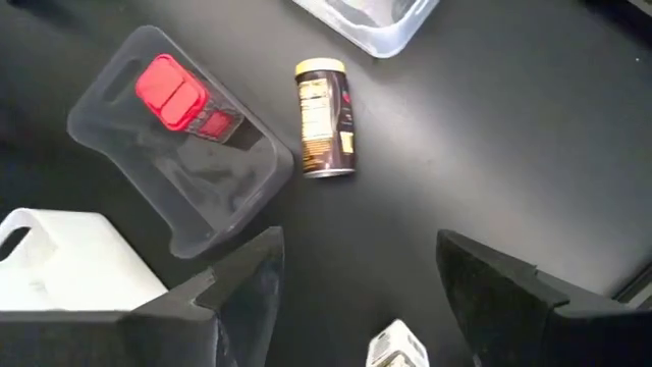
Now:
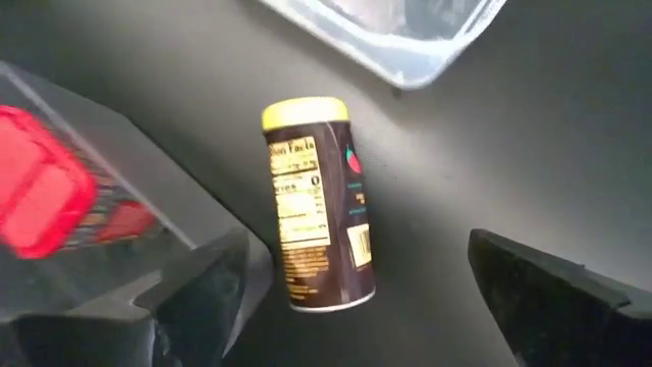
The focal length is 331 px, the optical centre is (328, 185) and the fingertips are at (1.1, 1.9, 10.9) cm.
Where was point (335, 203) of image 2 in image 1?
[334, 117]
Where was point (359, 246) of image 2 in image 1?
[346, 142]
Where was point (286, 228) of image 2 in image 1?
[306, 129]
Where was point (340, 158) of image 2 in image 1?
[339, 92]
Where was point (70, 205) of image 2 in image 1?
[195, 103]
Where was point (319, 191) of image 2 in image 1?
[326, 109]
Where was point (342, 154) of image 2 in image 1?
[340, 90]
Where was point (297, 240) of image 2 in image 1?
[312, 135]
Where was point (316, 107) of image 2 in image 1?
[327, 62]
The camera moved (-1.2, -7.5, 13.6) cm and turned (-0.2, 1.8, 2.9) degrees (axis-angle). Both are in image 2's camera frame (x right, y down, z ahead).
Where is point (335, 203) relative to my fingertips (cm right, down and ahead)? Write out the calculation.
Match in image 1: (334, 117)
Lens distortion: small
With the camera's turn undone = (334, 117) rotated by (0.2, -1.8, -2.9) degrees = (320, 116)
Disparity in y = 116 − 203 = -87 px
Pixels from centre = 116 − 185 = -69 px
Depth = (focal length × move down − pixels from centre × move ahead) / disparity = (331 × (-7.5) − (-69) × 13.6) / (-87) = (-2482.5 − (-938.4)) / (-87) = -1544.1 / (-87) = 17.7 cm
Right of the camera = (x − centre x) × depth / focal length = (335 − 328) × 17.7 / 331 = 0.4 cm
Down from the camera = (y − centre y) × depth / focal length = (203 − 185) × 17.7 / 331 = 1.0 cm
From the fingertips = (right, down, depth) − fingertips = (0.4, 1.0, 17.7) − (1.1, 1.9, 10.9) = (-0.7, -0.9, 6.8) cm
If I closed now, would that point be between the fingertips? no
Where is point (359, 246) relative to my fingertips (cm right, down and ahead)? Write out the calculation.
Match in image 1: (346, 142)
Lens distortion: small
With the camera's turn undone = (346, 142) rotated by (0.2, -1.8, -2.9) degrees = (333, 140)
Disparity in y = 140 − 246 = -106 px
Pixels from centre = 140 − 185 = -45 px
Depth = (focal length × move down − pixels from centre × move ahead) / disparity = (331 × (-7.5) − (-45) × 13.6) / (-106) = (-2482.5 − (-612)) / (-106) = -1870.5 / (-106) = 17.6 cm
Right of the camera = (x − centre x) × depth / focal length = (359 − 328) × 17.6 / 331 = 1.6 cm
Down from the camera = (y − centre y) × depth / focal length = (246 − 185) × 17.6 / 331 = 3.2 cm
From the fingertips = (right, down, depth) − fingertips = (1.6, 3.2, 17.6) − (1.1, 1.9, 10.9) = (0.5, 1.3, 6.7) cm
If I closed now, would that point be between the fingertips? no
